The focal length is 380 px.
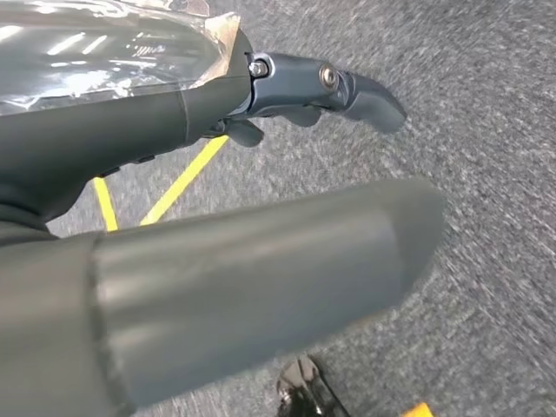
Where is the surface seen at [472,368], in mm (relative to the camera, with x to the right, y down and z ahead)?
(241, 199, 444)

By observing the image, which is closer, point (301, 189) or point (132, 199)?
point (301, 189)

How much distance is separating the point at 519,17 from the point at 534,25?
27 millimetres

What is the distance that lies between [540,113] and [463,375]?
1.165 feet

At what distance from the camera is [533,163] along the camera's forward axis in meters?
0.456

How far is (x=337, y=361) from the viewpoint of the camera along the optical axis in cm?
54.2

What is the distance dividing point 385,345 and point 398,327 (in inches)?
1.24

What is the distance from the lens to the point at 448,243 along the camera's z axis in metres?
0.494

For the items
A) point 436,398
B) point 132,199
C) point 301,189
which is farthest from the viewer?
point 132,199

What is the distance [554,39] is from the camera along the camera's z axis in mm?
475

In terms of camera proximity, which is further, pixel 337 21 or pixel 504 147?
pixel 337 21

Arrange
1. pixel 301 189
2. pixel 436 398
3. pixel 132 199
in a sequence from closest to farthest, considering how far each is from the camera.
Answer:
pixel 436 398
pixel 301 189
pixel 132 199

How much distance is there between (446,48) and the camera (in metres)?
0.562

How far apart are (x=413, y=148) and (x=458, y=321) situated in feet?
0.830

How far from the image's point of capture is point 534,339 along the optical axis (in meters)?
0.414

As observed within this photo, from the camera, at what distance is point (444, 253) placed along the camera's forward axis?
0.494m

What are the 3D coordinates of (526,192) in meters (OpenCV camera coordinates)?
(0.320, -0.021, 0.453)

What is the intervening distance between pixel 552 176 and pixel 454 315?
215 millimetres

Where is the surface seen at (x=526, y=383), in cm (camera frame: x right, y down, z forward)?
(28.7, 20.3, 40.9)

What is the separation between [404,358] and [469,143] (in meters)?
0.311

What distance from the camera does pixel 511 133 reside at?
1.573 ft

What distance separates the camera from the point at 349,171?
60.7 cm

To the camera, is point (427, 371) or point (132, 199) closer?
point (427, 371)
